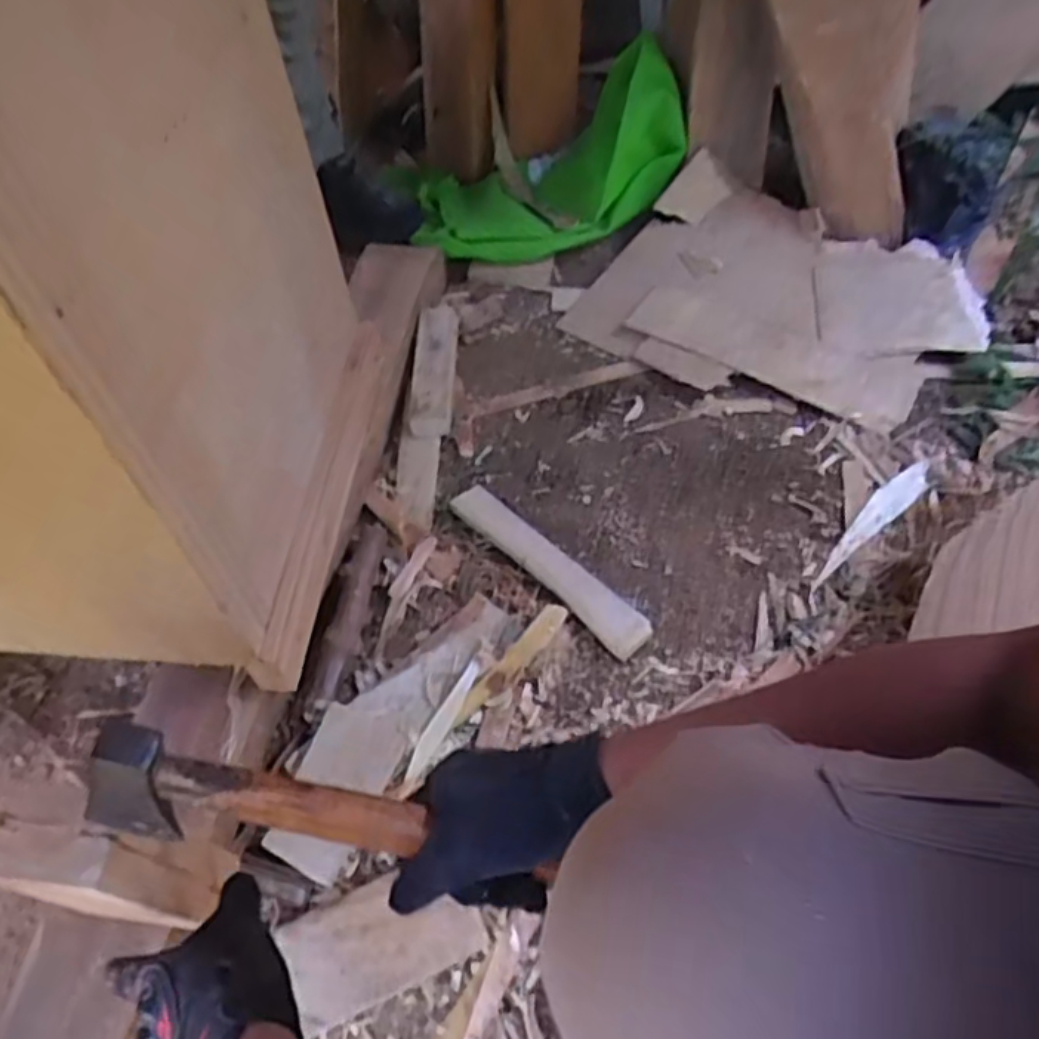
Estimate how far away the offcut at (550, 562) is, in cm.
93.5
